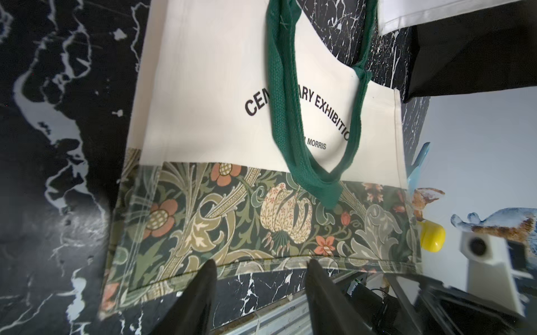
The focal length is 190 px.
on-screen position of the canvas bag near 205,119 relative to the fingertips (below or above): above
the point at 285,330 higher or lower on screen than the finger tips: lower
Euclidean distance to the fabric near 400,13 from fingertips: 39.4 cm
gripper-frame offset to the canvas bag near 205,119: left by 4.3 cm, up by 5.1 cm, forward by 8.1 cm
